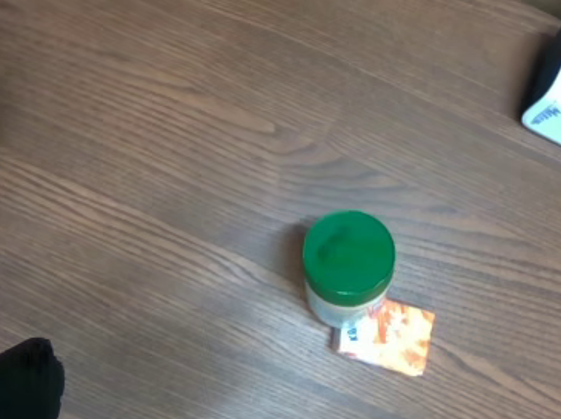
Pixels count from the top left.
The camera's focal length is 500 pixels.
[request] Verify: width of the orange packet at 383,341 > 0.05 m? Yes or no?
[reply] Yes.
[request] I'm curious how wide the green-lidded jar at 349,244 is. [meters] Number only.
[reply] 0.062
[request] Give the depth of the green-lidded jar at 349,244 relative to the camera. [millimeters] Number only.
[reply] 354
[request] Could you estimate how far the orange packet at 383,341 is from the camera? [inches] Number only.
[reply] 15.9
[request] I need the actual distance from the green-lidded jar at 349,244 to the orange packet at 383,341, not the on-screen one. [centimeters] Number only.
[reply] 10.2
